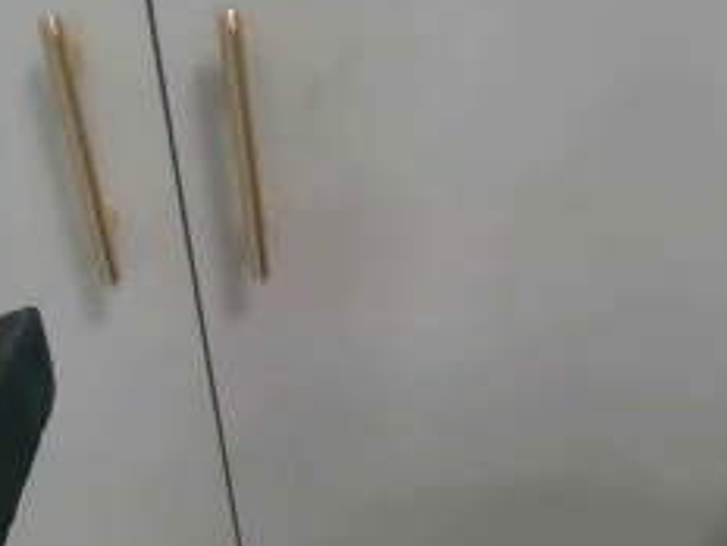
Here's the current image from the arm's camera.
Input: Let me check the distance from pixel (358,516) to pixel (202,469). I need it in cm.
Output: around 12.1 centimetres
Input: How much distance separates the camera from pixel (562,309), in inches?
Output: around 24.5 inches
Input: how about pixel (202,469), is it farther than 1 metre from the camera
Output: nope
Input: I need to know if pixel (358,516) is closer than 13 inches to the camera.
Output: nope
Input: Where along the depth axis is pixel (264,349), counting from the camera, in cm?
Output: around 62.3 centimetres
